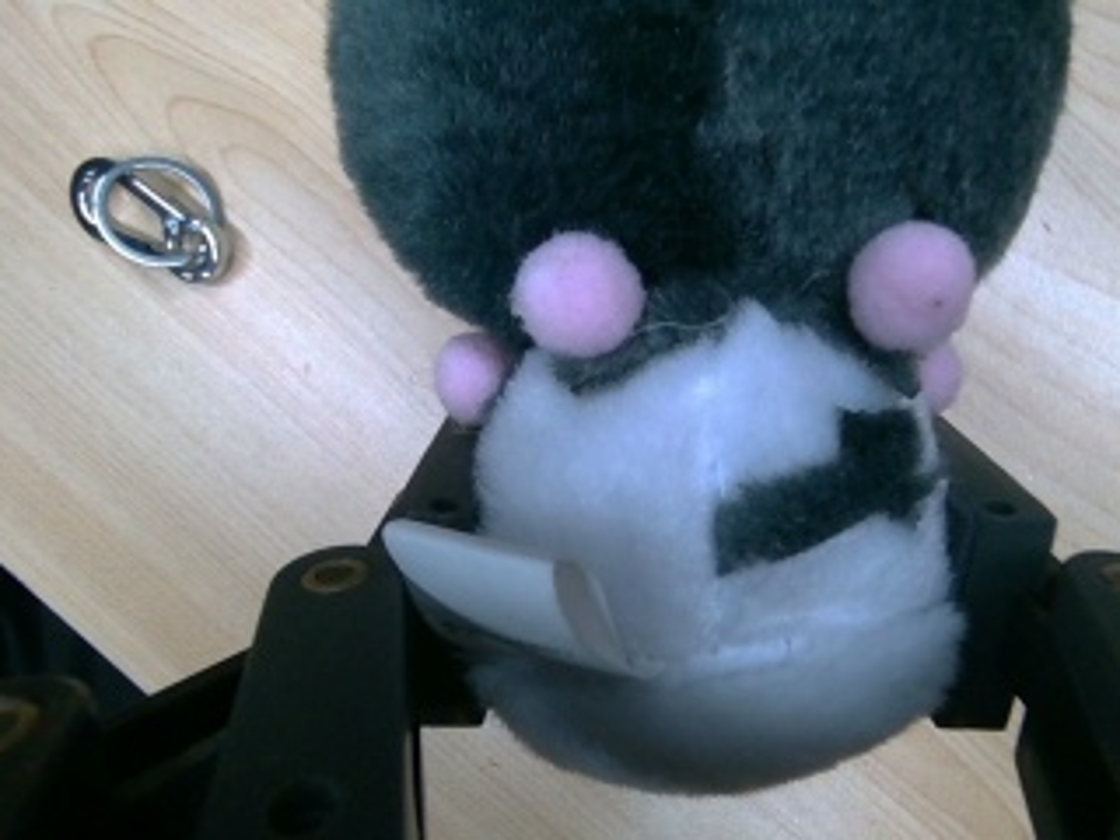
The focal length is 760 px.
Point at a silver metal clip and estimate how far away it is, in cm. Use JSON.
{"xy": [194, 250], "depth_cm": 20.8}
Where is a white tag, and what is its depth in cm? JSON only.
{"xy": [526, 596], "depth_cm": 6.7}
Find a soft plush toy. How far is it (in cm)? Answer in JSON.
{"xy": [701, 187], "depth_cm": 6.5}
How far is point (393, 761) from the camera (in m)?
0.052
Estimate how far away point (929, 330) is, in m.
0.068
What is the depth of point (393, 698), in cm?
5.8
